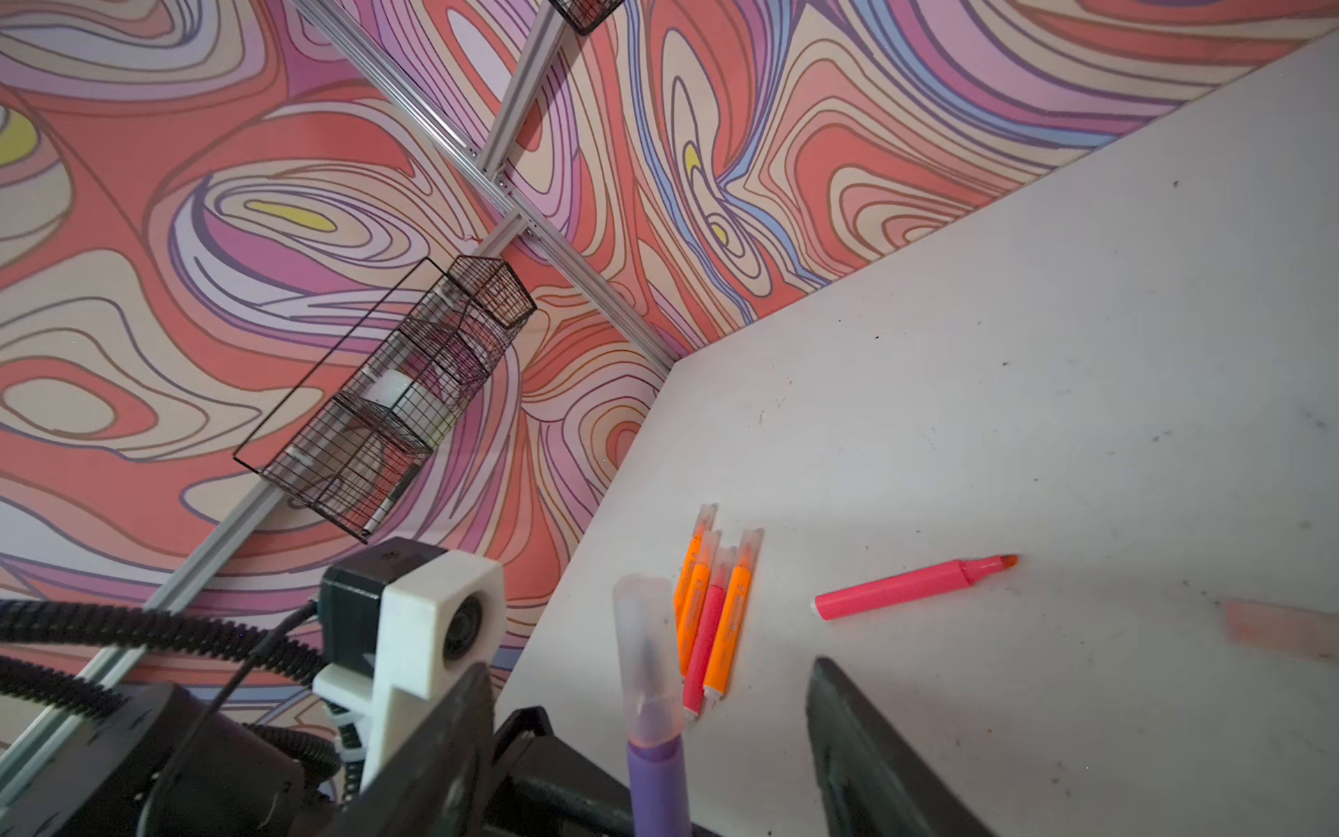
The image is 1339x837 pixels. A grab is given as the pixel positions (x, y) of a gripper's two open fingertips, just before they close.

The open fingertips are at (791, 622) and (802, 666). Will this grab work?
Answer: No

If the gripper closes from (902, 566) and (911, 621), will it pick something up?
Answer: Yes

